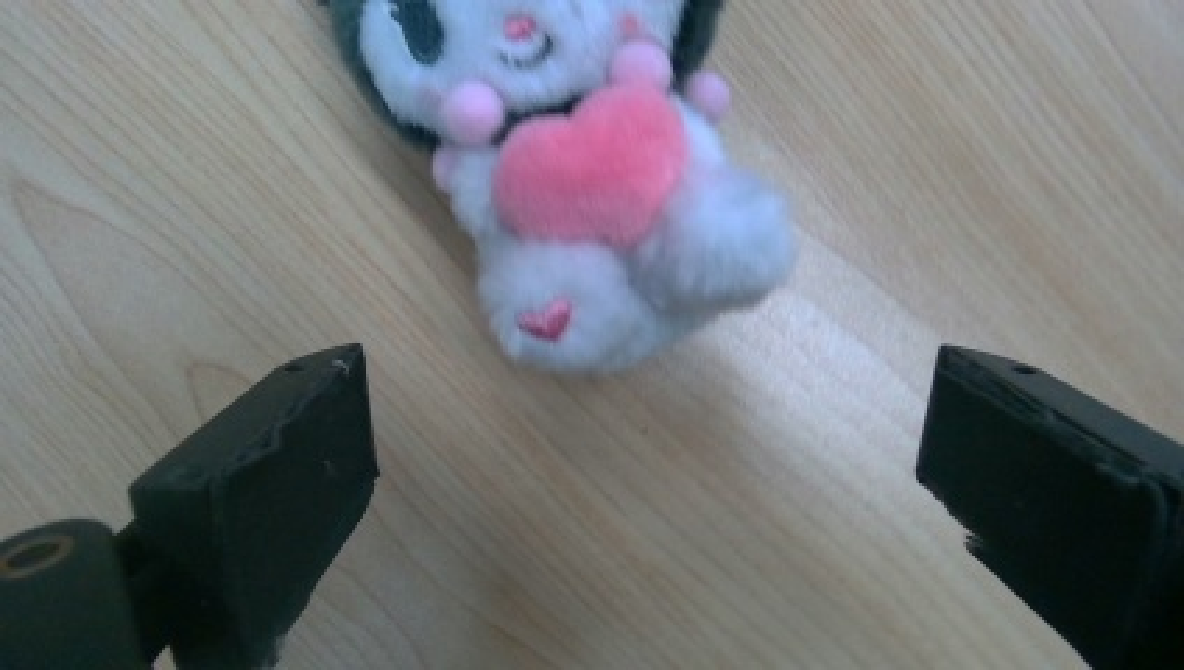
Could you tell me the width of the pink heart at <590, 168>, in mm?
27 millimetres
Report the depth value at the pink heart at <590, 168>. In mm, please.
92 millimetres
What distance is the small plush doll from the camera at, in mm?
100 millimetres
